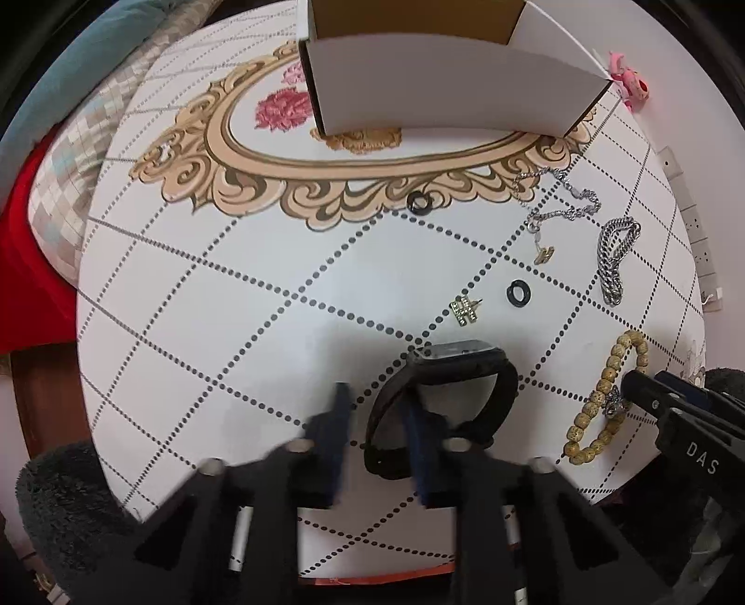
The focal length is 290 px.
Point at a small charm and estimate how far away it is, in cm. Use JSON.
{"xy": [461, 307], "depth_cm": 13.4}
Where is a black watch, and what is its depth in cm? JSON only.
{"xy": [454, 362], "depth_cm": 11.1}
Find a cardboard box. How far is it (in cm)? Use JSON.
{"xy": [451, 84], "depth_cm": 10.8}
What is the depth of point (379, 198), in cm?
13.9
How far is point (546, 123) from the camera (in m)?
0.134
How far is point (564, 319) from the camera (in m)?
0.134
